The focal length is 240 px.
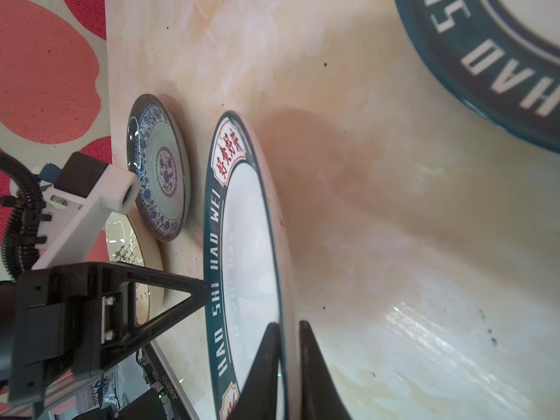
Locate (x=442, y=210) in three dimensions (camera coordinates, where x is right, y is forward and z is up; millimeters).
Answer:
(74, 104, 0)

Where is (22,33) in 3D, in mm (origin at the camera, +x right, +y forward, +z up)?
(-368, 339, 236)

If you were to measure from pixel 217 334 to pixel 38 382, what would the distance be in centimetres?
10.2

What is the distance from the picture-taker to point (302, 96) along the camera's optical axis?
142 mm

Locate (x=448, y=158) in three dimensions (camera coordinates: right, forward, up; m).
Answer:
(0.073, 0.099, 0.021)

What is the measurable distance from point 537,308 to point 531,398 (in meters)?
0.04

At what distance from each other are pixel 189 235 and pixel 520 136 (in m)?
0.28

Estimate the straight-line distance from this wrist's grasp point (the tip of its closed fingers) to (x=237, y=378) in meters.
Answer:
0.10

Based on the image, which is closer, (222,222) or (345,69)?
(345,69)

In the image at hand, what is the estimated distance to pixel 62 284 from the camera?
0.490 ft

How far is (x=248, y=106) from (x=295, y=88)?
0.04m

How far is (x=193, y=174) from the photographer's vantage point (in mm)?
243

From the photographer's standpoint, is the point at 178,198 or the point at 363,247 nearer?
the point at 363,247

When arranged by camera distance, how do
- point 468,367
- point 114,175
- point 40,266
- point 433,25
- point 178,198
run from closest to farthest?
point 433,25
point 468,367
point 40,266
point 114,175
point 178,198

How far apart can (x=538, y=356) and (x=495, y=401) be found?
29 mm

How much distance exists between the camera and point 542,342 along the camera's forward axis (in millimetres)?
90

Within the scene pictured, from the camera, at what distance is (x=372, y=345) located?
0.14 m

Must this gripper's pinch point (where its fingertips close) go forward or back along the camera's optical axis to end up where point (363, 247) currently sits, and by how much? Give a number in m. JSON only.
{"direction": "forward", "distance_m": 0.037}

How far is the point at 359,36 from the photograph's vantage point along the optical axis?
0.11m

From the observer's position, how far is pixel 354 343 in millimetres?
148

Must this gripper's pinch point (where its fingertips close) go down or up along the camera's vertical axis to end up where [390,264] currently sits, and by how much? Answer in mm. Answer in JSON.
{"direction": "up", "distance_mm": 20}

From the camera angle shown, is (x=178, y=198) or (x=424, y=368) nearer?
(x=424, y=368)

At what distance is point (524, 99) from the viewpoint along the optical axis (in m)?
0.07

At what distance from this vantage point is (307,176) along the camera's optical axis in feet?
0.49

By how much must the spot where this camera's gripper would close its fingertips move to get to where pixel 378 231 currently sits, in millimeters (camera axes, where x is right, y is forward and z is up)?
(51, 29, 36)

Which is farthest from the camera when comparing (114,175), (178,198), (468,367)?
(178,198)

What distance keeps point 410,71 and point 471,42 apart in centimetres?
2.5
